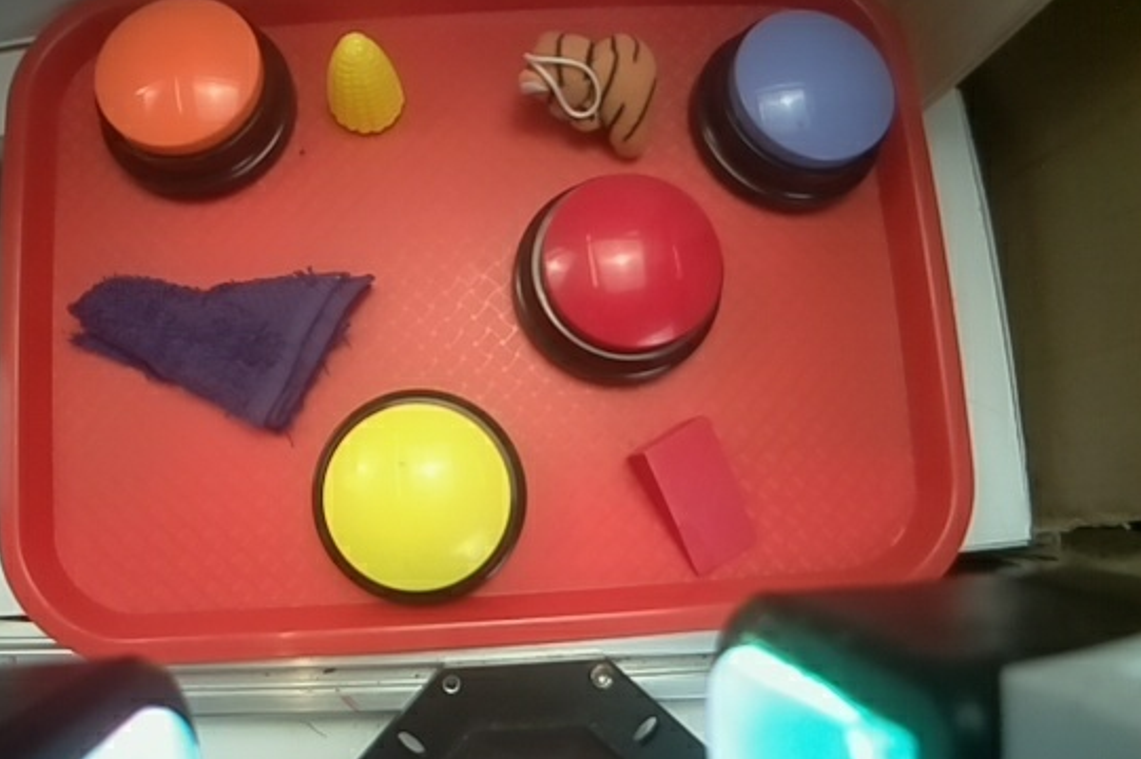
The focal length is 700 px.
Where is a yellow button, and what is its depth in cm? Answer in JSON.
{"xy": [418, 494], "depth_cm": 27.3}
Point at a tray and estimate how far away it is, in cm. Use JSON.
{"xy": [840, 511], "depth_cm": 31.8}
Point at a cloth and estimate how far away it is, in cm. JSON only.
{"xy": [222, 338], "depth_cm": 31.4}
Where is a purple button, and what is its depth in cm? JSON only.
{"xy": [804, 93], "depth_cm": 30.0}
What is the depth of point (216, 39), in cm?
29.3
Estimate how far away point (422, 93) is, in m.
0.332
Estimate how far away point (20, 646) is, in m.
0.306
